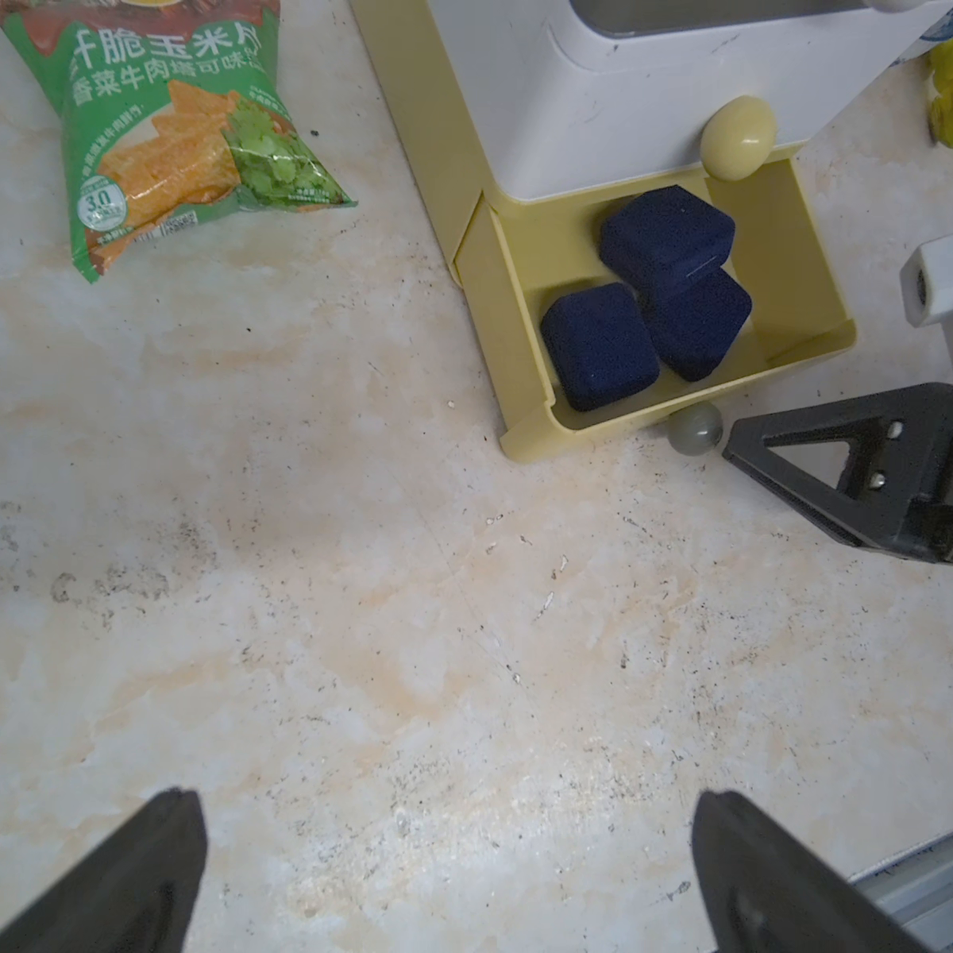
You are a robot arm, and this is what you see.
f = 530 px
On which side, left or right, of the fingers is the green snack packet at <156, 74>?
left
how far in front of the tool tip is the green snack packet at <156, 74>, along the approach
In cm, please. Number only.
21.5
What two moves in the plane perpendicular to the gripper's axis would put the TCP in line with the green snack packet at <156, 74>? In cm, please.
left by 11.6, then up by 13.9
